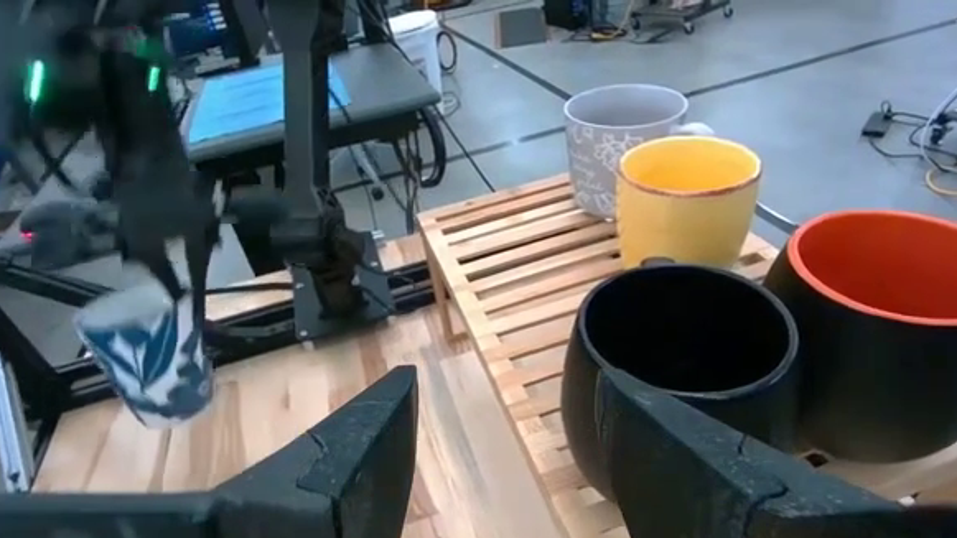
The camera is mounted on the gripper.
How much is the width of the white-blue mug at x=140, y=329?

Approximately 80 mm.

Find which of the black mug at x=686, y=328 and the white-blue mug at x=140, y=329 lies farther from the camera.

The white-blue mug.

